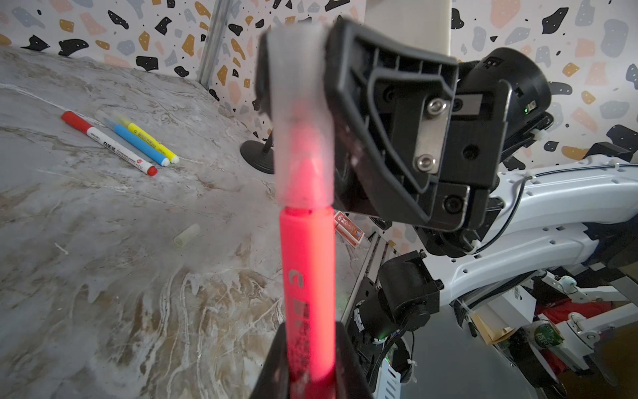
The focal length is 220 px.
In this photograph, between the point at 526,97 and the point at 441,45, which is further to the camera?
the point at 526,97

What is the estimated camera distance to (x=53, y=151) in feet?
0.992

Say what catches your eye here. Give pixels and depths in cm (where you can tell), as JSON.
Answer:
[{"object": "translucent pen cap", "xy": [303, 113]}, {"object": "neon pink pen", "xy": [306, 277]}, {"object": "loose pale cap", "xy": [187, 234], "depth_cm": 32.9}]

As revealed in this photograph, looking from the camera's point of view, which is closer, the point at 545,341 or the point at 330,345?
the point at 330,345

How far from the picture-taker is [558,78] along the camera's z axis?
0.448 meters

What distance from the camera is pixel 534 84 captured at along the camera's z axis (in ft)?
0.499

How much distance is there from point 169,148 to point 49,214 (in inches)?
8.33

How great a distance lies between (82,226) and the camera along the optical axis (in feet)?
0.859

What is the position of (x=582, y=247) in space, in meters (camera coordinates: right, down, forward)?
(0.335, 0.046, 0.281)

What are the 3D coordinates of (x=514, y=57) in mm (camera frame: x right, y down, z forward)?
(140, -99, 158)

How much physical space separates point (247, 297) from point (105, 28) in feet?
2.062

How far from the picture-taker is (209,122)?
573mm

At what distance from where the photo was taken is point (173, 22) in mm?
583

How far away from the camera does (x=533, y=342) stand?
2.156ft

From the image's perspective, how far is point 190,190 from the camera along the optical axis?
15.38 inches

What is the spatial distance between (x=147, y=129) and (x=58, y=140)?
0.131m

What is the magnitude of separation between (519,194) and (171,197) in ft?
1.519

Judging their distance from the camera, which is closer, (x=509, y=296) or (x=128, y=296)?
(x=128, y=296)
